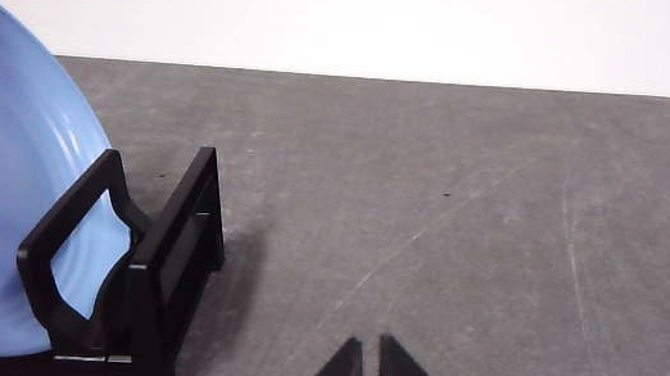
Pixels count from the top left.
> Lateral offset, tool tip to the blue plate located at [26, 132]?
0.191m left
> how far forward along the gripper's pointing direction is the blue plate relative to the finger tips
0.216m
